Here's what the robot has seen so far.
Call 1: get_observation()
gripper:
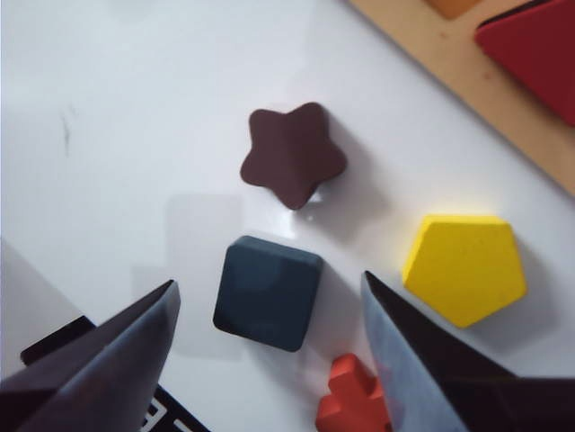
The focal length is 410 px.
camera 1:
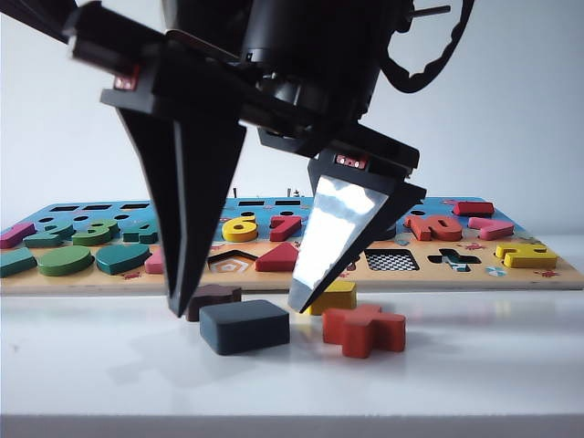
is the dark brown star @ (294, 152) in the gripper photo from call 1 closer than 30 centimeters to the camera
yes
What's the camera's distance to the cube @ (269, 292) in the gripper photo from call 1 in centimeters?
14.0 centimeters
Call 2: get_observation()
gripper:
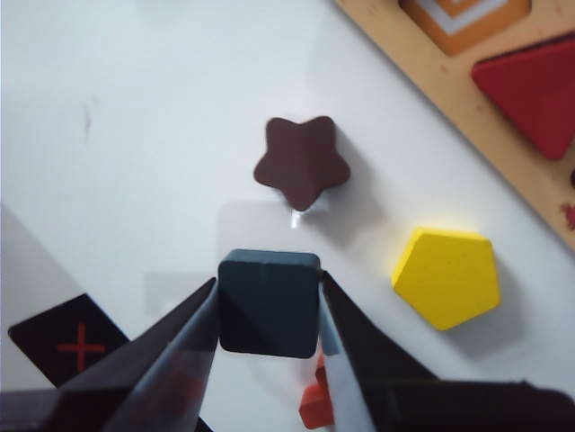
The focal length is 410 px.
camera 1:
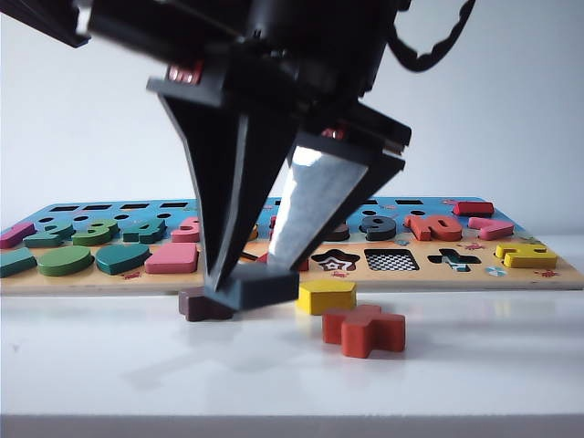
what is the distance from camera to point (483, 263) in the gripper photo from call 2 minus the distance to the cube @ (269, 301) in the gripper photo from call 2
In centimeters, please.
2.5 centimeters
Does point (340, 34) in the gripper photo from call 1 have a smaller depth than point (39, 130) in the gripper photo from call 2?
yes
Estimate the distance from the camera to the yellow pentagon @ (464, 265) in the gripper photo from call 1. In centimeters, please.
12.5 centimeters
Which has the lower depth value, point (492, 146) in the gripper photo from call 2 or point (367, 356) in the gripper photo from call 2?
point (367, 356) in the gripper photo from call 2
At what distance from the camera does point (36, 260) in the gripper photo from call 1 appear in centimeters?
17.5 centimeters
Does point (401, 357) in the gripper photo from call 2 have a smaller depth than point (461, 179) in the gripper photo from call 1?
yes
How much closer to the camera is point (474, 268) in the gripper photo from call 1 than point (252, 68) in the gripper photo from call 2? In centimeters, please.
2.7 centimeters
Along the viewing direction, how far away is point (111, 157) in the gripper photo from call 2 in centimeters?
17.0 centimeters
